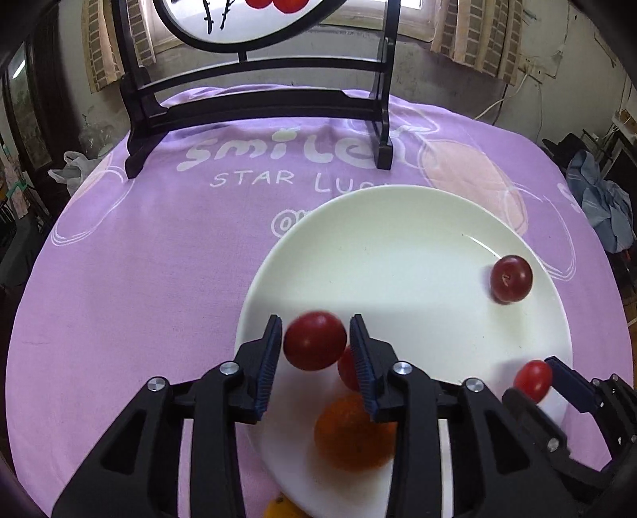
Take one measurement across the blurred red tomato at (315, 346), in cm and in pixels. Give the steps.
True span: about 3.2 cm
Opposite edges: (315, 310), (315, 371)
Apparent span = 371 - 310 = 61 px
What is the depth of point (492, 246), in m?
0.176
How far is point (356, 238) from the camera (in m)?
0.178
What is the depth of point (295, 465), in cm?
9.2
